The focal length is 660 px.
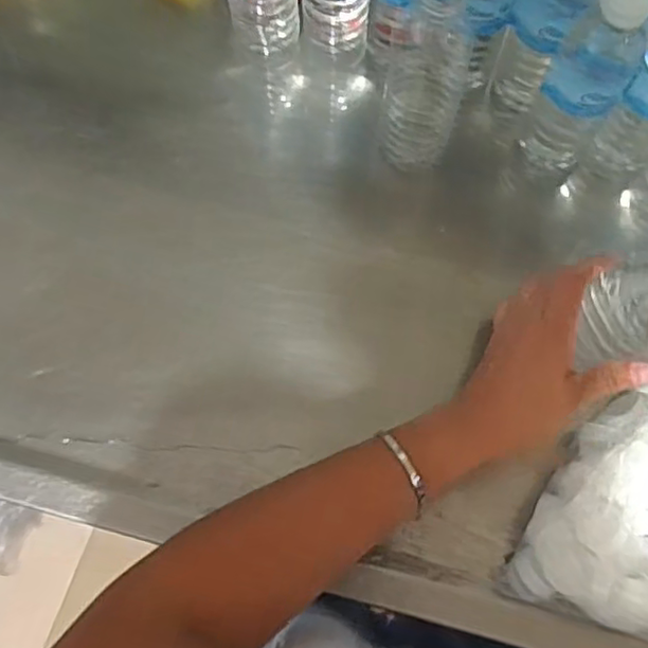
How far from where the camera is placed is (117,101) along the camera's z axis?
0.673 metres

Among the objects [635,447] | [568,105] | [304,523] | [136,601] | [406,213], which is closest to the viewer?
[136,601]

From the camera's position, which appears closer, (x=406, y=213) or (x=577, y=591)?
(x=577, y=591)

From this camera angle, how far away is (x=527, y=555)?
0.437 m

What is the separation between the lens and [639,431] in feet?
1.412

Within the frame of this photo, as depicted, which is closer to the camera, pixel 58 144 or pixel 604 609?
pixel 604 609

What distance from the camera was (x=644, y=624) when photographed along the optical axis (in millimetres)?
408

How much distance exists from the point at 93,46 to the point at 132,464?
0.430 m

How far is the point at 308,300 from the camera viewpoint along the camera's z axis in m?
0.540

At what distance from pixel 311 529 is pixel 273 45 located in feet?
1.408

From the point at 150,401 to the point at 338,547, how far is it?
0.192 metres

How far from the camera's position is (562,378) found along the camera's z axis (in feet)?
1.326

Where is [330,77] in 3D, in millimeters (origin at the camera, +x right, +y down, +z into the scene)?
(7, -235, 621)

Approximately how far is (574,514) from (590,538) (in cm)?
1.7

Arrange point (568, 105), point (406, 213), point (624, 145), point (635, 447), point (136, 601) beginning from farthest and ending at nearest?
point (406, 213)
point (624, 145)
point (568, 105)
point (635, 447)
point (136, 601)

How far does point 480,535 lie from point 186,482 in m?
0.216

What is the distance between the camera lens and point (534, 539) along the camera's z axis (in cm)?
43.6

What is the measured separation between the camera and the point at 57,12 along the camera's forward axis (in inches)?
25.84

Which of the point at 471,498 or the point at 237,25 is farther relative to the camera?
the point at 237,25

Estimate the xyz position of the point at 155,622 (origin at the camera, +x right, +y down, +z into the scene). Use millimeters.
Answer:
(-84, 149, 334)

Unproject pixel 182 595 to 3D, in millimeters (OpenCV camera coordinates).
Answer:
(-73, 141, 347)

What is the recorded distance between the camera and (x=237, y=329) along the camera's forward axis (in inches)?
20.65

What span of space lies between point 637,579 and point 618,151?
1.105 feet
